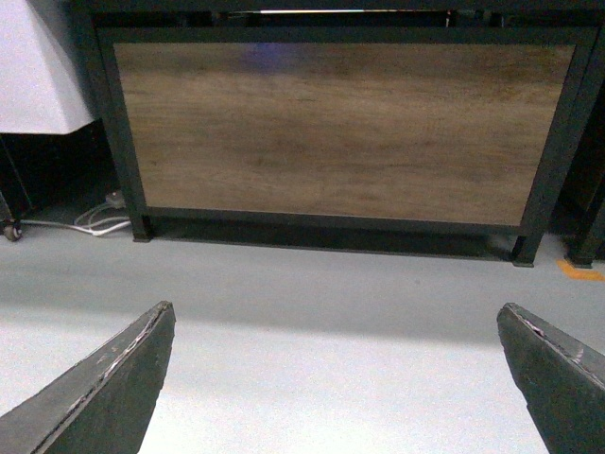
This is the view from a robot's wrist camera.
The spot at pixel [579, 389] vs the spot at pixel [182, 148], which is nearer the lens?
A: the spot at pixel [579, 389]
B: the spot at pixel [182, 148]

A: the spot at pixel [579, 389]

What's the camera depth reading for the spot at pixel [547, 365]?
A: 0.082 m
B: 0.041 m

A: 0.082 m

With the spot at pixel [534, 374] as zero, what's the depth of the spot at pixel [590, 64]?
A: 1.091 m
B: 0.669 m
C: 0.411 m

B: 0.669 m

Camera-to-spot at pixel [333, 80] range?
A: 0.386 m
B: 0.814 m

B: 0.814 m

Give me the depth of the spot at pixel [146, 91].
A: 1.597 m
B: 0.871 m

B: 0.871 m

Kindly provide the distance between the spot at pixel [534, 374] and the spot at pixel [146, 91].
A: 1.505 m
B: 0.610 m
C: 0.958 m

C: 0.958 m

